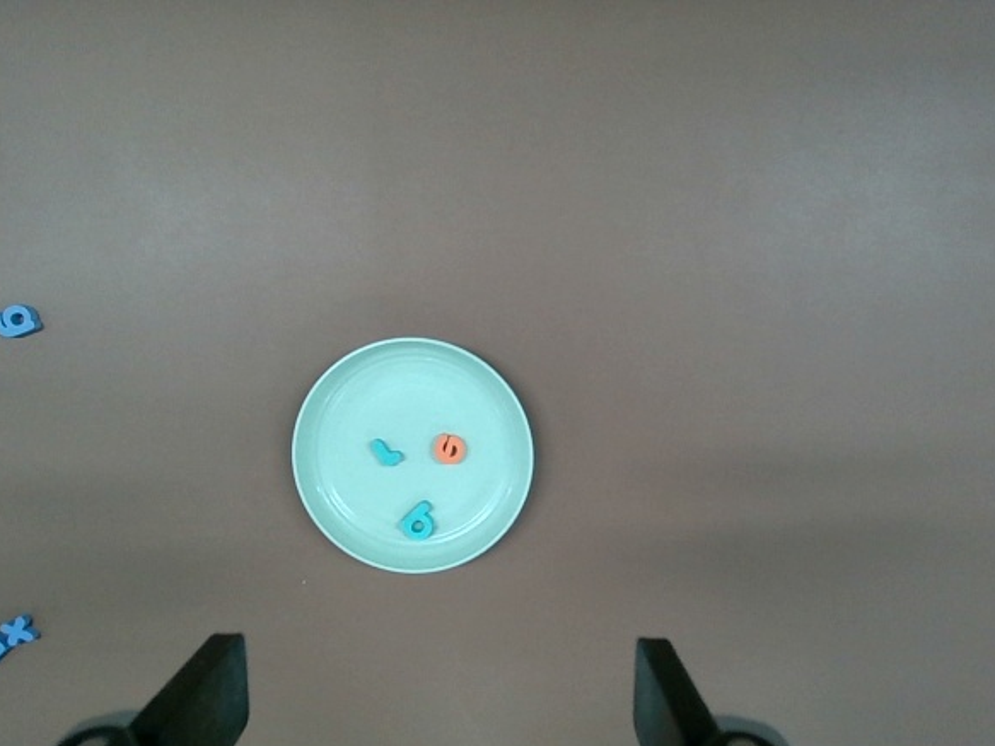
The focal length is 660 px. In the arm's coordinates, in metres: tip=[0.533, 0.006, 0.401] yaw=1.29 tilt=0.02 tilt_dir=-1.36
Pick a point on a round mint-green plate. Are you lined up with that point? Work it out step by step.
Round mint-green plate: at (401, 393)
Spot straight below the gripper: (483, 423)
Offset right in the image ≈ -0.068 m
Offset up in the image ≈ 0.026 m
Image right, in the arm's axes = (cos(yaw), sin(yaw)) = (cos(1.29), sin(1.29)) = (0.277, 0.961)
Image up, in the arm's axes = (-sin(yaw), cos(yaw)) = (-0.961, 0.277)
Move = offset right × image right + offset up × image up = -0.068 × (0.277, 0.961) + 0.026 × (-0.961, 0.277) = (-0.044, -0.058) m
New position = tip + move = (0.533, 0.006) + (-0.044, -0.058) = (0.489, -0.052) m
Distance to move = √((-0.044)² + (-0.058)²) = 0.073 m
Lined up (within 0.02 m)? 0.073 ≥ 0.02, so no
